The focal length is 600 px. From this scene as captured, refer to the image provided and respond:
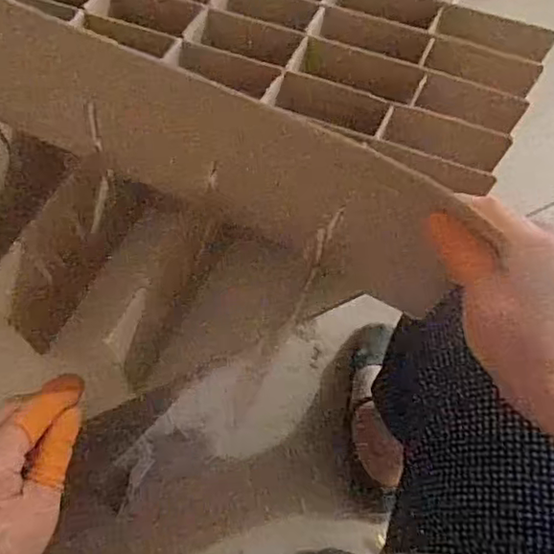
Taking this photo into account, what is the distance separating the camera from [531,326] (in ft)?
0.997

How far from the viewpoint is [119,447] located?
77.9 centimetres

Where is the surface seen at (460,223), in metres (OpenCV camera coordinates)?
(0.089, -0.027, 0.297)

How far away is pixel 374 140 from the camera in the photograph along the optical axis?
38.0cm

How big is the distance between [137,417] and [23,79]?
0.508 m

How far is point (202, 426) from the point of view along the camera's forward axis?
0.806 metres

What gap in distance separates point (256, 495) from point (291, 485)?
0.046 m

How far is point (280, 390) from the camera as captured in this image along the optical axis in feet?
2.708

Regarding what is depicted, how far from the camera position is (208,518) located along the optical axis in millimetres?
768

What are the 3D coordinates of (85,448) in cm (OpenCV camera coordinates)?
(-24.2, 21.1, 76.8)

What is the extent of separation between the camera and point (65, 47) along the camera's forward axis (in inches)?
15.97

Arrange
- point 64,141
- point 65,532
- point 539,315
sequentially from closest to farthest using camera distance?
1. point 539,315
2. point 64,141
3. point 65,532

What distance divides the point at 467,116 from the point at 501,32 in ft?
0.274

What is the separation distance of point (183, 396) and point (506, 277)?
0.588 m

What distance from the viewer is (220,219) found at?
462 mm

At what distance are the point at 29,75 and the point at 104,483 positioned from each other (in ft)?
1.766

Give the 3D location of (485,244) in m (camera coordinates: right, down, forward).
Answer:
(0.101, -0.017, 0.299)

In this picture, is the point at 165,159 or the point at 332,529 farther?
the point at 332,529

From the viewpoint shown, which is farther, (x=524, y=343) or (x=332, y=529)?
(x=332, y=529)

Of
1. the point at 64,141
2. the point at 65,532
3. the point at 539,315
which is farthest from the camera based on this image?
the point at 65,532

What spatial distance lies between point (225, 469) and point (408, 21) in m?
0.584

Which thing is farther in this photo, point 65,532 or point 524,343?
point 65,532

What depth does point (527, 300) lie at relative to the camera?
0.988ft
